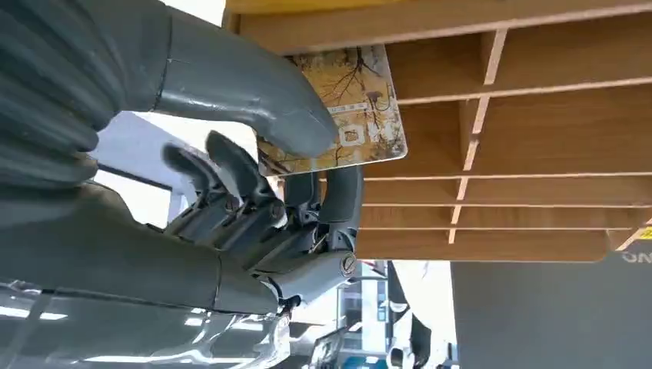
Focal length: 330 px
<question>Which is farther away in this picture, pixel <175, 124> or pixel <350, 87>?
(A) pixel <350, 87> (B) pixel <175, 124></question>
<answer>B</answer>
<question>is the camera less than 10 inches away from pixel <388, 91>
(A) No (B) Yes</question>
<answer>B</answer>
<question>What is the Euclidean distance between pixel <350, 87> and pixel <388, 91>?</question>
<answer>0.6 inches</answer>
